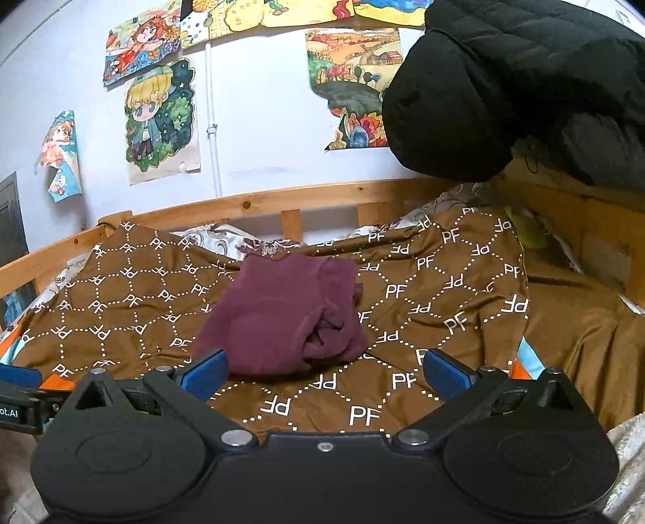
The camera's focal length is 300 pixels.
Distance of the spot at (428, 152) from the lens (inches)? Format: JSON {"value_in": 18.2}
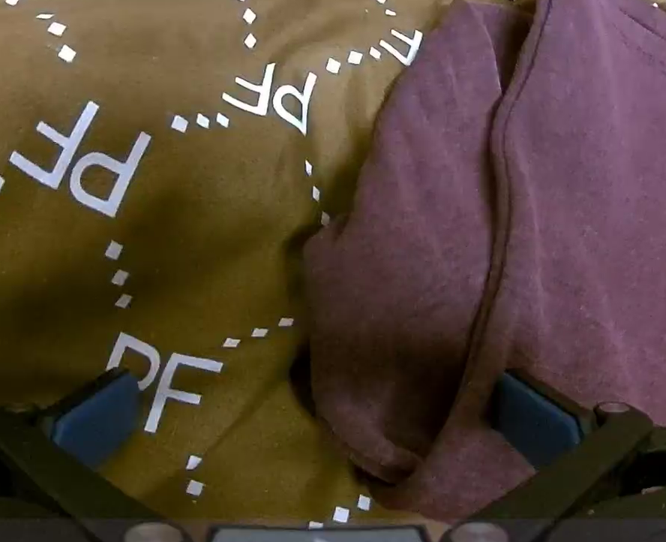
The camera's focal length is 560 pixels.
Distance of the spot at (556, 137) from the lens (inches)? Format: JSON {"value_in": 8.1}
